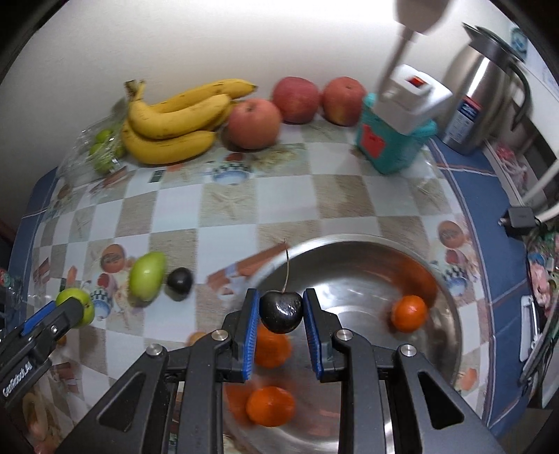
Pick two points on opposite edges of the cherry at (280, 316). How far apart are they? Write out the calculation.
Physical size ≈ 2.5 cm
Edge pixels: (279, 334), (283, 291)
Size in the image = √((283 − 279)² + (334 − 291)²) = 43 px
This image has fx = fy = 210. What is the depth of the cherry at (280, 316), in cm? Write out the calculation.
Depth = focal length × physical size / size in the image = 210 × 2.5 / 43 = 12.2 cm
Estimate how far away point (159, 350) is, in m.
0.06
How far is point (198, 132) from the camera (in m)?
0.25
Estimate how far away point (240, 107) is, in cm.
23.4
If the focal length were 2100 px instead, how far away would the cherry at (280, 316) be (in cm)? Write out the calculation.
Depth = focal length × physical size / size in the image = 2100 × 2.5 / 43 = 122.1 cm
